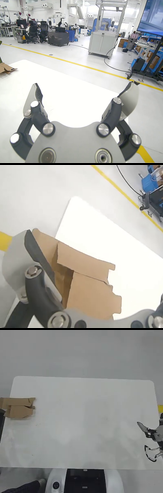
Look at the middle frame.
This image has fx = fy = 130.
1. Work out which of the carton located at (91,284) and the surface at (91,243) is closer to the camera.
The carton located at (91,284)
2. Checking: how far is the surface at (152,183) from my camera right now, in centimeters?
~252.3 cm
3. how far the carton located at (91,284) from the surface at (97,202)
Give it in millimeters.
~1355 mm
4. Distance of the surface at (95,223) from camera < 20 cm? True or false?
False
